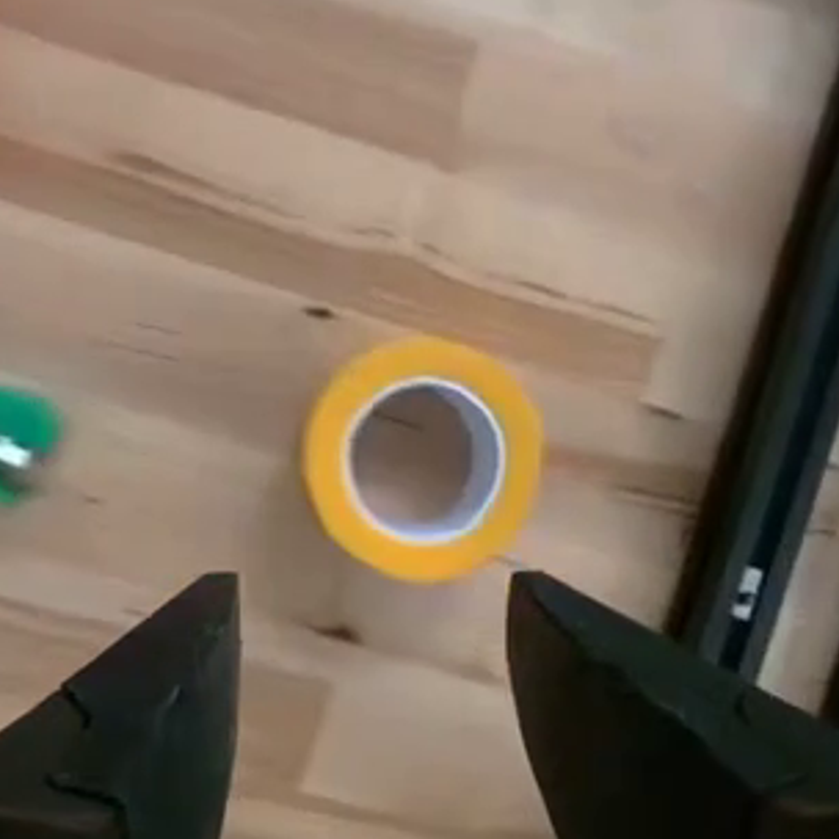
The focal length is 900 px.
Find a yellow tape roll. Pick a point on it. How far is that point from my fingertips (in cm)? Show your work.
Where the fingertips would meet: pixel (389, 606), depth ≈ 10.9 cm
Yellow tape roll: pixel (434, 550), depth ≈ 23.2 cm
Ahead = object depth - fingertip depth = 23.2 - 10.9 = 12.3 cm
Right of the fingertips ≈ 2.4 cm
Down from the fingertips ≈ 0.6 cm
Total distance = sqrt(ahead^2 + right^2 + down^2) = sqrt(12.3^2 + 2.4^2 + 0.6^2) = 12.5 cm
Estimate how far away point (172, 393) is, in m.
0.245
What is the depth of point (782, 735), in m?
0.066
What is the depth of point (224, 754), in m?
0.093
